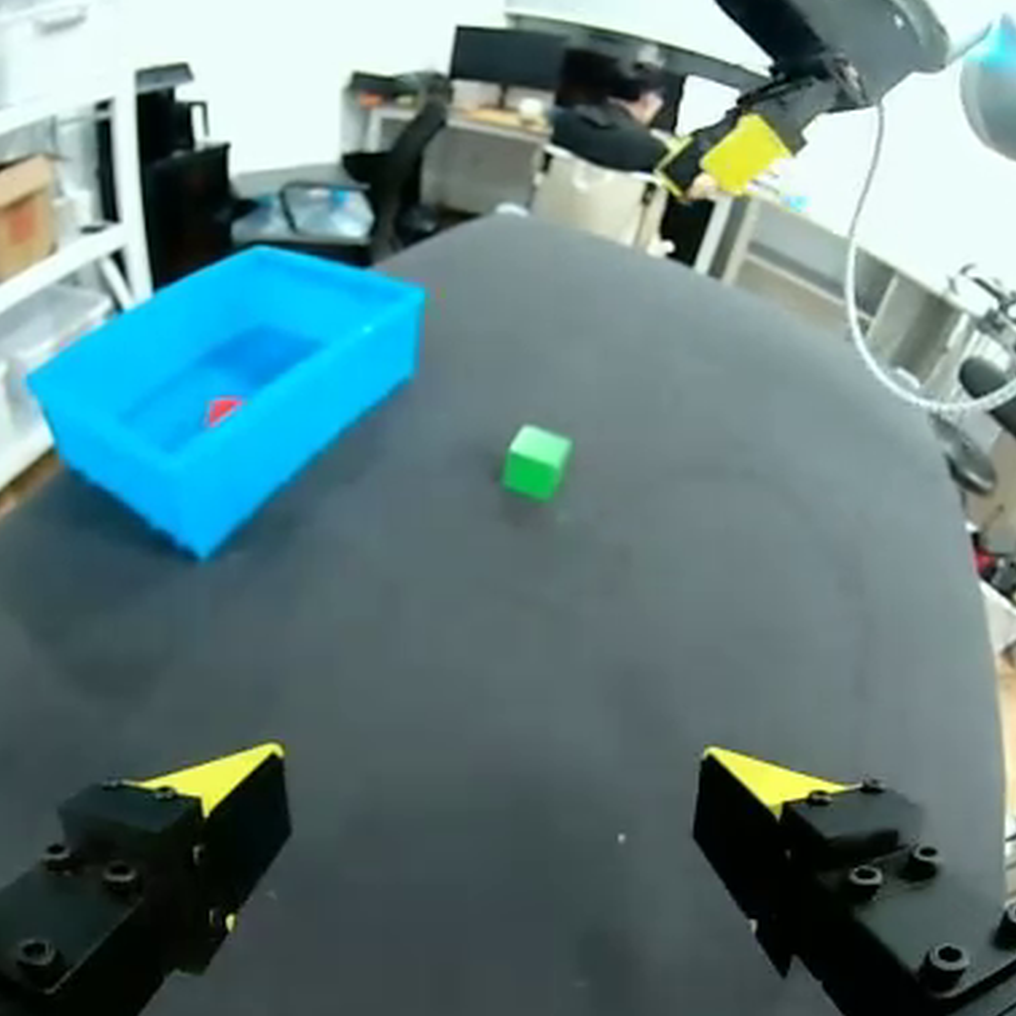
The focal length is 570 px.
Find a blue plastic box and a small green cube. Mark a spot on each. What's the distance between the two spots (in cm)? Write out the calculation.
Blue plastic box: pixel (280, 334), depth ≈ 42.4 cm
Small green cube: pixel (536, 460), depth ≈ 32.6 cm
Difference in the image plane ≈ 23.7 cm
Depth difference = 42.4 - 32.6 = 9.8 cm
Distance = √(difference in the image plane² + depth difference²) = √(23.7² + 9.8²) = 25.6 cm
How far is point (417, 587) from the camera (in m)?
0.287
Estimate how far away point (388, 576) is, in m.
0.287
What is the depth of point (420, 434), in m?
0.369
